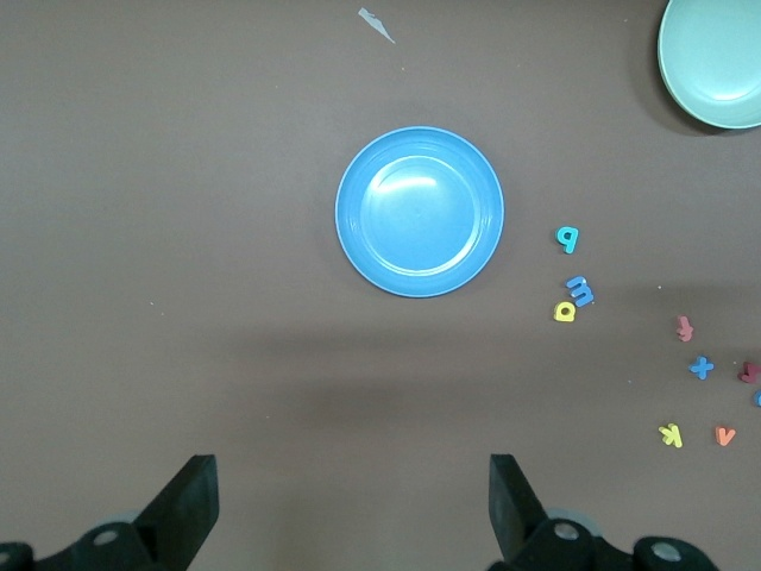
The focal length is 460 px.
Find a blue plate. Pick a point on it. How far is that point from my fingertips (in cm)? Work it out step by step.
Where the fingertips would meet: pixel (355, 465), depth ≈ 16.4 cm
Blue plate: pixel (419, 201), depth ≈ 55.2 cm
Forward = object depth − fingertip depth = 55.2 − 16.4 = 38.8 cm
Right of the fingertips ≈ 5.2 cm
Down from the fingertips ≈ -16.9 cm
Distance = √(forward² + right² + down²) = √(38.8² + 5.2² + (-16.9)²) = 42.6 cm
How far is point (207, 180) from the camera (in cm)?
54.8
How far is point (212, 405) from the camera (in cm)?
58.6
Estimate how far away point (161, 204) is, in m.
0.550
